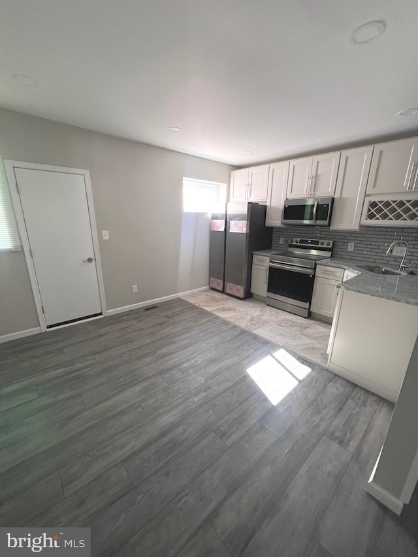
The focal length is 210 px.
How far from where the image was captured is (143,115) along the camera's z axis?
2318mm

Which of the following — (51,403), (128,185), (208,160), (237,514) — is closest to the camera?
(237,514)

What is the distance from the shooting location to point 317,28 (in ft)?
3.92

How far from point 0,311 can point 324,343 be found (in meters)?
4.05

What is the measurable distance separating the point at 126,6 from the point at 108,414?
2.62 metres

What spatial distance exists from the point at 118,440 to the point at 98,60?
8.87 feet

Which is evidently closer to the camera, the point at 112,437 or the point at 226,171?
the point at 112,437

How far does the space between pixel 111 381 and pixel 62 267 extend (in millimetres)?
1777

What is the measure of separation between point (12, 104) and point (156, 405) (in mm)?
3232

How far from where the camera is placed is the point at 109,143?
293 centimetres

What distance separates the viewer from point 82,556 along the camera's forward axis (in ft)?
3.19

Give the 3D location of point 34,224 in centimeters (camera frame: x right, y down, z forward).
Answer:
(-214, -66, 259)

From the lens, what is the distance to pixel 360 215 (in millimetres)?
2949

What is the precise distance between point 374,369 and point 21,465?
2804mm

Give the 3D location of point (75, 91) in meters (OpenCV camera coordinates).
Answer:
(-1.19, -1.67, 1.88)

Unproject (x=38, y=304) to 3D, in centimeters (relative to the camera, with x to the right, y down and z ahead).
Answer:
(-225, 34, 279)

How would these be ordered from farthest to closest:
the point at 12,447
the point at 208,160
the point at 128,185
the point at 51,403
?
the point at 208,160 > the point at 128,185 > the point at 51,403 > the point at 12,447

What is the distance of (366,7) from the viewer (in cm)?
106

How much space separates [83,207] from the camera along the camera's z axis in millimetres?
2898

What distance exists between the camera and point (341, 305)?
206 cm

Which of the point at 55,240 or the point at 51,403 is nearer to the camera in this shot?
the point at 51,403

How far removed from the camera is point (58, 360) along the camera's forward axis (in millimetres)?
2334

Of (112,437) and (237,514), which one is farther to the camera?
(112,437)
